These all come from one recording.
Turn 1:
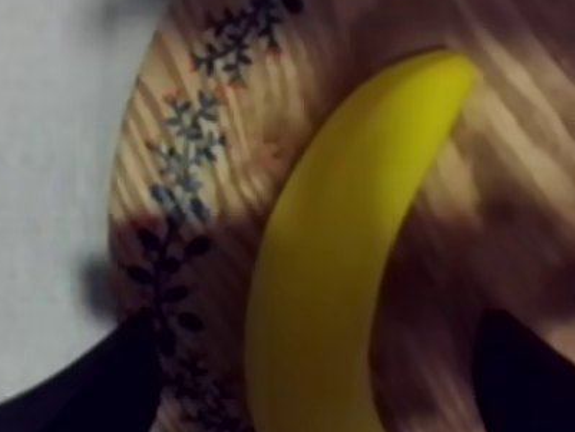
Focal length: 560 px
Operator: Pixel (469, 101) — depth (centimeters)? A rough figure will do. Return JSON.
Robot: {"value_cm": 15}
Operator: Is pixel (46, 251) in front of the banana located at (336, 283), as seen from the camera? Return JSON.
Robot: {"value": false}
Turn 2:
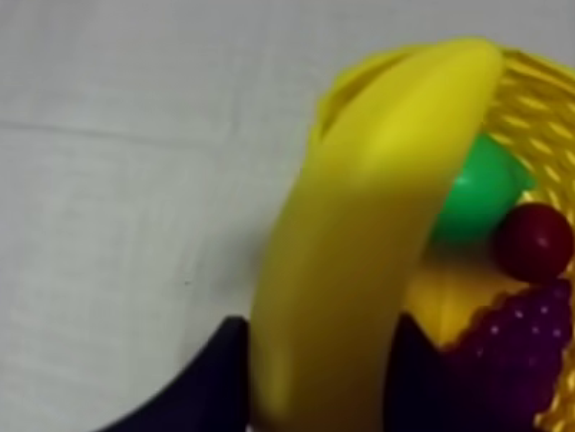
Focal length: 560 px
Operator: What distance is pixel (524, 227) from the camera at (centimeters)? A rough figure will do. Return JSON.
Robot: {"value_cm": 27}
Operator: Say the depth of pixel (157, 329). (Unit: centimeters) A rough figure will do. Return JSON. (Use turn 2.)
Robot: {"value_cm": 31}
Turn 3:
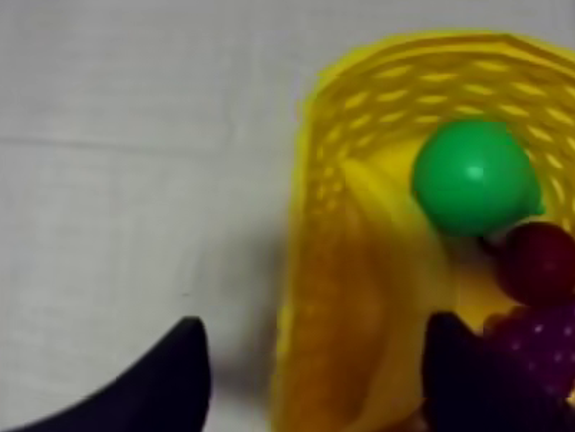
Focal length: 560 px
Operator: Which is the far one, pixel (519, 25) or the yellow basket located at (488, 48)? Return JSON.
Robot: {"value": "pixel (519, 25)"}
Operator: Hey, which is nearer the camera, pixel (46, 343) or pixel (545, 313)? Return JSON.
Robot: {"value": "pixel (545, 313)"}
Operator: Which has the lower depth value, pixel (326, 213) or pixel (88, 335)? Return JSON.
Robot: {"value": "pixel (326, 213)"}
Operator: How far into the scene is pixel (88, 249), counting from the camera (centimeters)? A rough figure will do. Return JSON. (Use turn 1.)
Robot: {"value_cm": 16}
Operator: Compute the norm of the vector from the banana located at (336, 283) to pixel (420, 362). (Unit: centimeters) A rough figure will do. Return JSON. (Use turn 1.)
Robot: {"value_cm": 5}
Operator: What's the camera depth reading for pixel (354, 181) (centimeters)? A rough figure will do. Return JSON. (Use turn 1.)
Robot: {"value_cm": 13}
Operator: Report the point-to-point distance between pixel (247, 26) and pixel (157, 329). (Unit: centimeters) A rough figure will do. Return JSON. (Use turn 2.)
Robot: {"value_cm": 20}
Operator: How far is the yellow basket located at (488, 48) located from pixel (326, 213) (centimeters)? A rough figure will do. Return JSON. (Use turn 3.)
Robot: {"value_cm": 10}
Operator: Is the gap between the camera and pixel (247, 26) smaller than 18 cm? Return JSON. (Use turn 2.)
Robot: {"value": false}
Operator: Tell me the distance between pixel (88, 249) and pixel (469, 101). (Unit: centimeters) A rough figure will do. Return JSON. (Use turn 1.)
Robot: {"value_cm": 12}
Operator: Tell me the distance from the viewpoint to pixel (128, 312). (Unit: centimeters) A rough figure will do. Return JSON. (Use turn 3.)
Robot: {"value_cm": 31}
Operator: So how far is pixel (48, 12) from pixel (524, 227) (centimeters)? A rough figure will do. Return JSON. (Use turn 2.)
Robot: {"value_cm": 36}
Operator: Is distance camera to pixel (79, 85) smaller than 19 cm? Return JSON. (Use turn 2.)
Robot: {"value": false}
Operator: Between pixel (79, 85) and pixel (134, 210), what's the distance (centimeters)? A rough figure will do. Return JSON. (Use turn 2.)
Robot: {"value_cm": 10}
